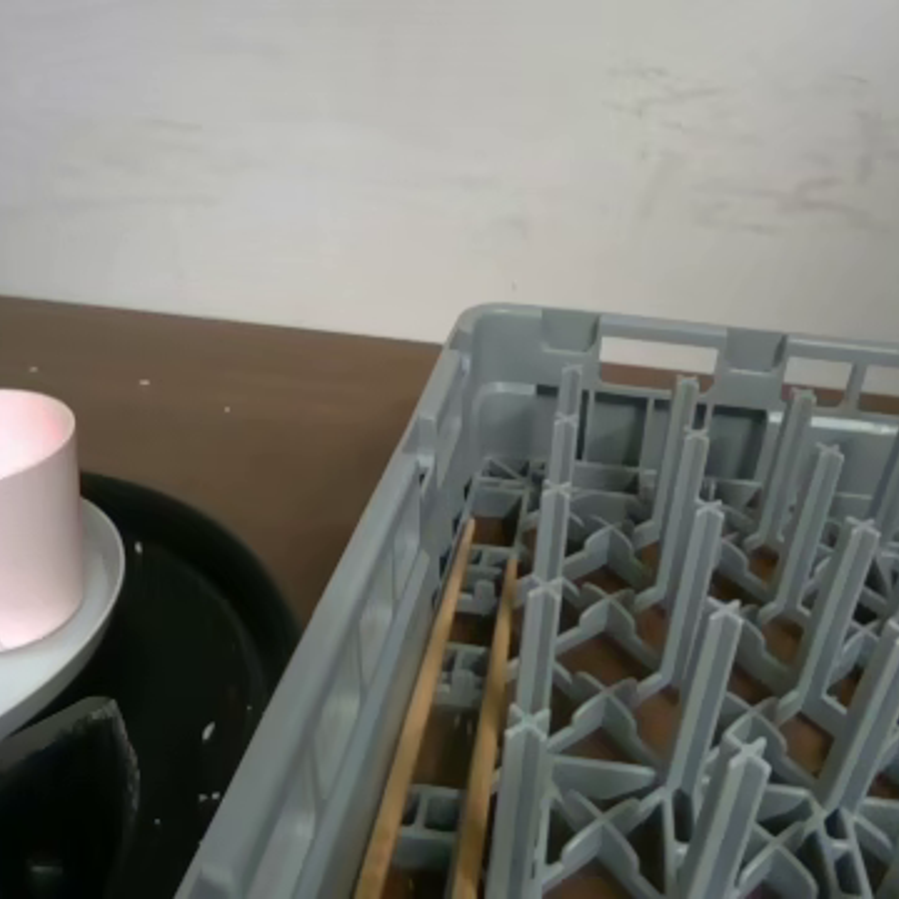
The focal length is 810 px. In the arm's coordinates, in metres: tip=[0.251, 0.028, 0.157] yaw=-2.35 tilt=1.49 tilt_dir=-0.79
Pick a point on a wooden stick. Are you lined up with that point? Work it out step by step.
Wooden stick: pixel (385, 827)
Spot straight below the gripper: below the picture
Error right in the picture ≈ -0.031 m
Error up in the picture ≈ 0.094 m
Picture right, in the arm's axes = (cos(yaw), sin(yaw)) = (cos(-2.35), sin(-2.35)) = (-0.703, -0.711)
Picture up, in the arm's axes = (-sin(yaw), cos(yaw)) = (0.711, -0.703)
Move = error right × picture right + error up × picture up = -0.031 × (-0.703, -0.711) + 0.094 × (0.711, -0.703) = (0.089, -0.044) m
Goal = tip + move = (0.251, 0.028) + (0.089, -0.044) = (0.340, -0.016) m
Length of the move = √(0.089² + (-0.044)²) = 0.099 m
Lined up (within 0.02 m)? 0.099 ≥ 0.02, so no
